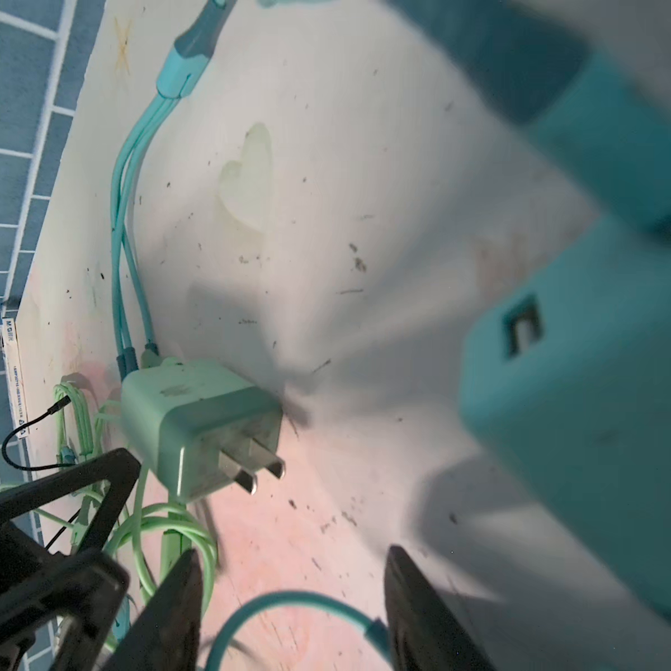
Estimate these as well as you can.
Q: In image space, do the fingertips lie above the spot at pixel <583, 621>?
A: Yes.
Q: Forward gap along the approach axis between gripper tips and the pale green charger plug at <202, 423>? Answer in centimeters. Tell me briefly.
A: About 3 cm, forward only.
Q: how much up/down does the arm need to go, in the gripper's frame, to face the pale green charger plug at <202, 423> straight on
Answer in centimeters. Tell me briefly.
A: Shift 2 cm up to line up.
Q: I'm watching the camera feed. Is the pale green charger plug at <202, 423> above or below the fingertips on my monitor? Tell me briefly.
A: In the picture, the pale green charger plug at <202, 423> is above the fingertips.
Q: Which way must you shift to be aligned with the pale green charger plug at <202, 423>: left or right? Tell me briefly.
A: Should be left.
